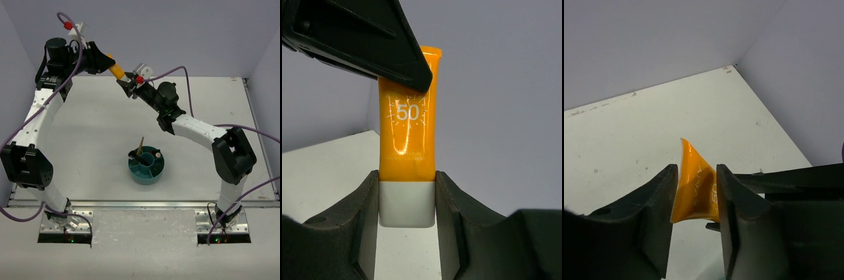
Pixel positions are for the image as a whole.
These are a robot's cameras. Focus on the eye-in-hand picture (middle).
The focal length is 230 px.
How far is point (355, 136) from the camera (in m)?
0.738
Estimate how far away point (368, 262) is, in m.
0.097
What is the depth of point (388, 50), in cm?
12.3
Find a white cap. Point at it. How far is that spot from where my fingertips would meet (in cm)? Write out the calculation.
Where the fingertips would meet: at (406, 177), depth: about 14.9 cm
White cap: at (407, 205), depth: about 12.8 cm
Ahead = object depth - fingertip depth = 12.8 - 14.9 = -2.1 cm
Right of the fingertips: about 0.1 cm
Down from the fingertips: about 1.2 cm
Total distance = sqrt(ahead^2 + right^2 + down^2) = sqrt((-2.1)^2 + 0.1^2 + 1.2^2) = 2.4 cm
